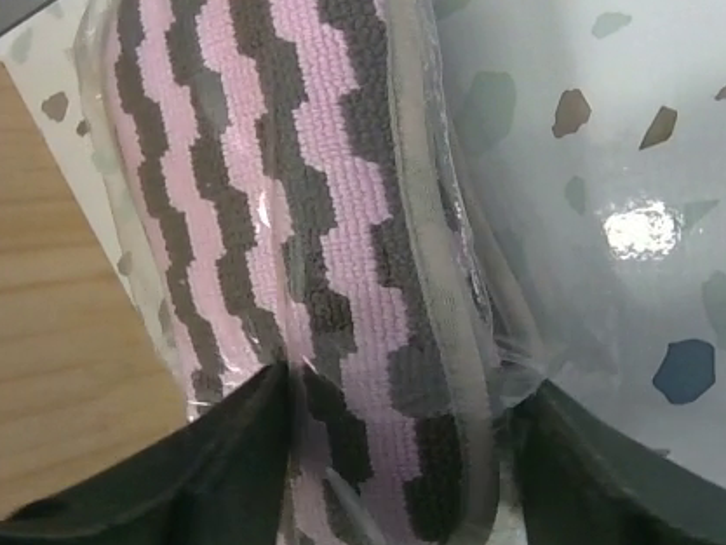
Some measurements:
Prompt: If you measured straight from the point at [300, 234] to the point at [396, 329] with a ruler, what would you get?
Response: 0.027 metres.

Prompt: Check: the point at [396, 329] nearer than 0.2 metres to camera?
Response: Yes.

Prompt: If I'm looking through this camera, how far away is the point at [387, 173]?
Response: 0.124 metres.

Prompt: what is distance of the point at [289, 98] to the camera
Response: 0.131 metres.

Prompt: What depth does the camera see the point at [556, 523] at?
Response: 0.103 metres.

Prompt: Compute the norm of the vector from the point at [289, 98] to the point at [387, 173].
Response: 0.024 metres.

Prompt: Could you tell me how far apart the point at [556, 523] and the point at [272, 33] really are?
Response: 0.100 metres.

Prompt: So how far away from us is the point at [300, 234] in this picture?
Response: 0.134 metres.

